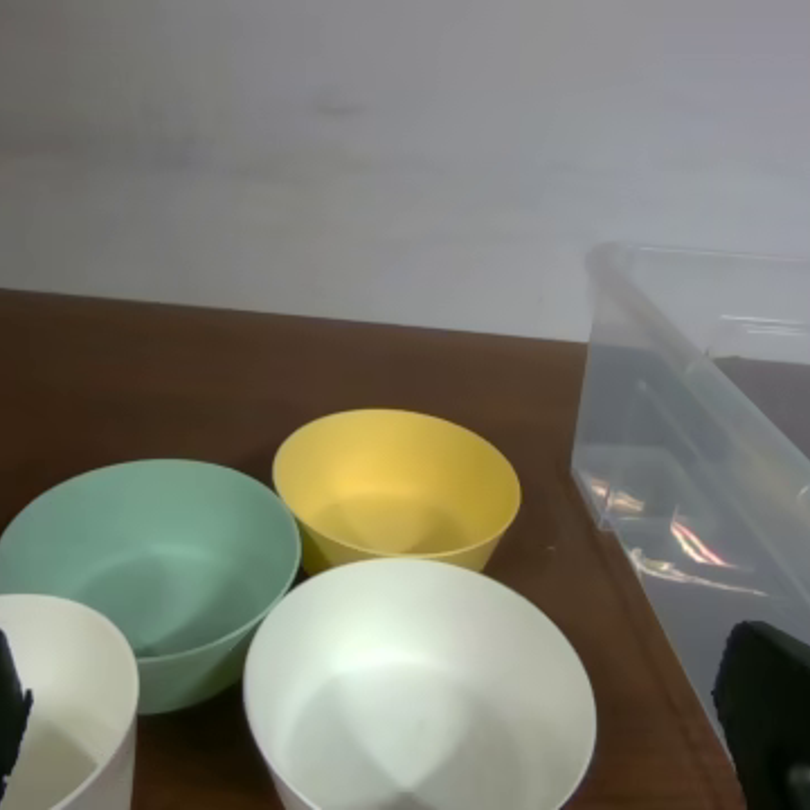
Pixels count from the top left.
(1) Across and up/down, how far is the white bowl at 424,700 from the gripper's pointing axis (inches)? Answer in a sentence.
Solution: The sideways and vertical offset from the gripper's axis to the white bowl at 424,700 is 0.7 in right and 6.3 in down.
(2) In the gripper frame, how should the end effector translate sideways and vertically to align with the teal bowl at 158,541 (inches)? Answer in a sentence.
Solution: The sideways and vertical offset from the gripper's axis to the teal bowl at 158,541 is 4.1 in left and 5.4 in down.
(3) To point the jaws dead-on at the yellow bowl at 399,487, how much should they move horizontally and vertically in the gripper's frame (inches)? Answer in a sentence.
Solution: The in-plane displacement from the gripper axis to the yellow bowl at 399,487 amounts to 0.5 in right and 5.8 in down.
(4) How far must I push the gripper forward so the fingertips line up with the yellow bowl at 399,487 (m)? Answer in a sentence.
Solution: In the gripper's forward direction, the gap from the tips to the yellow bowl at 399,487 measures 0.277 m.
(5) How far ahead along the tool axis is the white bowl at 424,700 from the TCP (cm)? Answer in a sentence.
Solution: The axial distance from the jaws to the white bowl at 424,700 is 13.7 cm.
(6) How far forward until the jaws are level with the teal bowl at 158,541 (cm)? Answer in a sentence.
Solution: Only counting the approach direction, the teal bowl at 158,541 is forward of the fingertip plane by 21.3 cm.
